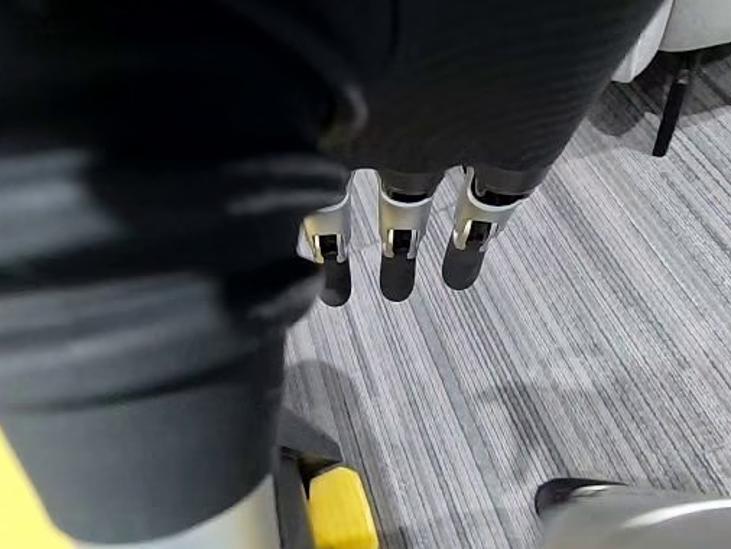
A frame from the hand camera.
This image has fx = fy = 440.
Query: What's the distance to the point at (405, 192) from the camera position?
Result: 12 cm.
Query: Need depth of the point at (610, 314) from the camera.
Result: 56 cm.
Query: the point at (385, 179) further from lens than the point at (331, 500)
Result: No.
Query: What's the depth to the point at (528, 426)?
Result: 53 cm.
Query: What distance separates the point at (461, 353) from the camera?
Result: 60 cm.
Query: please estimate depth for the point at (676, 171)
Result: 62 cm.
Query: Kindly provide the distance between the point at (405, 192) and the point at (331, 500).
Result: 50 cm.
